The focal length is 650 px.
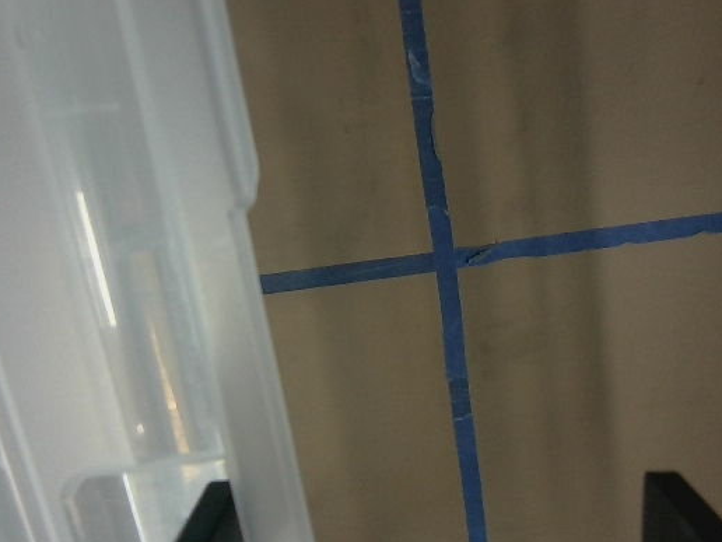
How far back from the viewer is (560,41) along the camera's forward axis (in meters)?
0.28

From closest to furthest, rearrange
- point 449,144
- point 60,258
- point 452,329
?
point 60,258 → point 449,144 → point 452,329

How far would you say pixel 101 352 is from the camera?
10.94 inches

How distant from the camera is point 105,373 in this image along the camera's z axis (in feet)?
0.92

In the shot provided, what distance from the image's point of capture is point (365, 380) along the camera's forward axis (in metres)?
0.33

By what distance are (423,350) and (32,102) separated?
0.20 m

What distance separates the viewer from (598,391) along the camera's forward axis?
327 mm

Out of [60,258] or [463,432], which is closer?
[60,258]

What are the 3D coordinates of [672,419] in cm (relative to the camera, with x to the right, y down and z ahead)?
(16.0, 7.6, 32.9)

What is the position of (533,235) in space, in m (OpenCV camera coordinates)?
(0.082, -0.017, 0.306)

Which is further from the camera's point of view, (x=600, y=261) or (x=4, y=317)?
(x=600, y=261)

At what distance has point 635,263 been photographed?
0.31 m

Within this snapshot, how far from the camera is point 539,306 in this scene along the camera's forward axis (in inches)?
12.43

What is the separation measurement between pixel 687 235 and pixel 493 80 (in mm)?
119

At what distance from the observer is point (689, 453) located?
13.13 inches

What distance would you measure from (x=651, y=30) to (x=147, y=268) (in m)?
0.24

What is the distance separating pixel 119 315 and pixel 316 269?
0.298 ft

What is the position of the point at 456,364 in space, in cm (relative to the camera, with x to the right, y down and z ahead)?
(4.8, 4.7, 32.6)

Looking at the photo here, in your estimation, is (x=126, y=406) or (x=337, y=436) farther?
(x=337, y=436)

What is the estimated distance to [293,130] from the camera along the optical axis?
29.9cm

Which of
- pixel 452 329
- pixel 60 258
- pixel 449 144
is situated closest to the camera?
pixel 60 258

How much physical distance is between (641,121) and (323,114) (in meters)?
0.14

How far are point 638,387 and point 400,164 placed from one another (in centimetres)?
16.5
